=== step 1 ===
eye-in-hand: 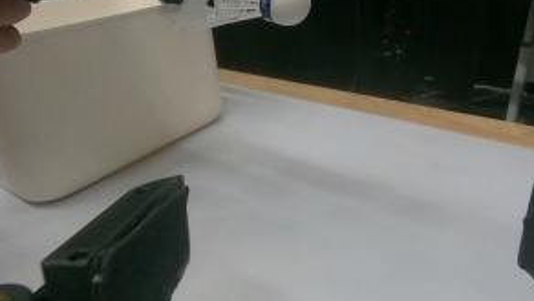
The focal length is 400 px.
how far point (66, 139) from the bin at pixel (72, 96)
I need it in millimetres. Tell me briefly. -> Around 39 mm.
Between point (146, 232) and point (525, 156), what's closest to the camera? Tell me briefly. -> The nearer one is point (146, 232).
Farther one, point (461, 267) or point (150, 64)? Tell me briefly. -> Point (150, 64) is farther.
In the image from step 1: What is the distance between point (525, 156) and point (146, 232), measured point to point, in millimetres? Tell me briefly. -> roughly 393 mm
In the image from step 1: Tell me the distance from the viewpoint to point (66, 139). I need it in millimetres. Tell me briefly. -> Close to 371 mm.
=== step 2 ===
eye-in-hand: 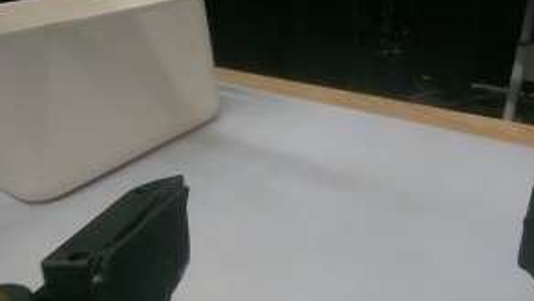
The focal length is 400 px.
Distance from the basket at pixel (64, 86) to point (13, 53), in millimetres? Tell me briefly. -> Around 43 mm, point to point.
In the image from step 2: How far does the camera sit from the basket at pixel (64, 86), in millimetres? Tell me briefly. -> Looks like 356 mm.
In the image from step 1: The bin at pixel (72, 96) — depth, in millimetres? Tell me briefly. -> 363 mm, roughly.
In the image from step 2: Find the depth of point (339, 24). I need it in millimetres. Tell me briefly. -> Estimated at 1589 mm.
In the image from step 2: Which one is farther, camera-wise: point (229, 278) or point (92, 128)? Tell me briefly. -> Point (92, 128) is the more distant one.
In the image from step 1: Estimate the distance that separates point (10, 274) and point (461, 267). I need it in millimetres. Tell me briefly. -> approx 324 mm
